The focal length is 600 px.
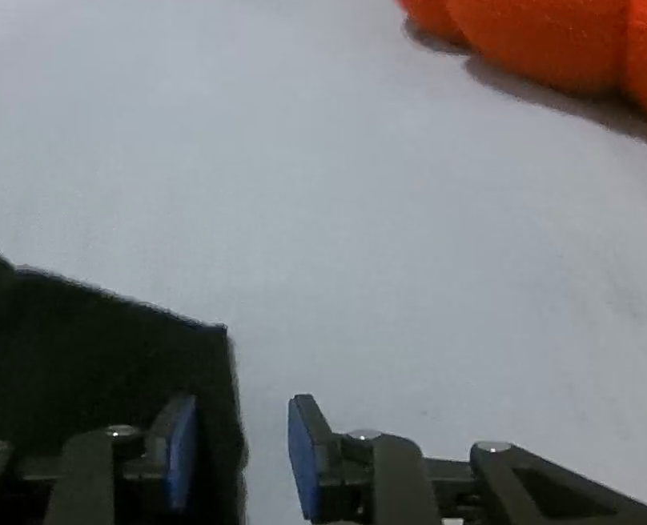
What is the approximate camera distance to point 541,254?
0.754 ft

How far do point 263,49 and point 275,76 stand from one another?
0.182 ft

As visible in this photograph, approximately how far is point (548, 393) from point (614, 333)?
0.137 ft

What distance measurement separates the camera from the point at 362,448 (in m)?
0.102

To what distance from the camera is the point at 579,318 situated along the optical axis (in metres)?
0.203

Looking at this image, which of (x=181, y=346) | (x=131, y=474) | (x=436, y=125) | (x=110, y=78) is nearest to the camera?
(x=131, y=474)

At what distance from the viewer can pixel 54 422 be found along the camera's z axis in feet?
0.510

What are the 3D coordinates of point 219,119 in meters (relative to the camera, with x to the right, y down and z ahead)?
(-0.057, -0.079, 0.320)

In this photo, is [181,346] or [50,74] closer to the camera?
[181,346]

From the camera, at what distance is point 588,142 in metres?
0.299

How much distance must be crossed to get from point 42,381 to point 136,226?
94 mm

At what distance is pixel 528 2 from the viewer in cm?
29.7

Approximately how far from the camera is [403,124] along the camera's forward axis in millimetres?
313

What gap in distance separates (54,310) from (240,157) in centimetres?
13.5

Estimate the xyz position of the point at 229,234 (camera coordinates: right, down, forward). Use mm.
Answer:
(-38, -11, 237)

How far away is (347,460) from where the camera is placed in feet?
0.332

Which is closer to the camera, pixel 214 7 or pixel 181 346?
pixel 181 346

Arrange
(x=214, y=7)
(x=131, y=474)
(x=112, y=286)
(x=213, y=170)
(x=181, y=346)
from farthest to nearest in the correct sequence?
(x=214, y=7) > (x=213, y=170) > (x=112, y=286) > (x=181, y=346) > (x=131, y=474)

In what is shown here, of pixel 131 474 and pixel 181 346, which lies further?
pixel 181 346

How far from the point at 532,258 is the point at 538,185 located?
55 mm

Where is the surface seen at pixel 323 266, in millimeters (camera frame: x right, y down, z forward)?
(0, 2, 223)

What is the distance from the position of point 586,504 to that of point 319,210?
18.8 cm

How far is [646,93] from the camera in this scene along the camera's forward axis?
293 millimetres
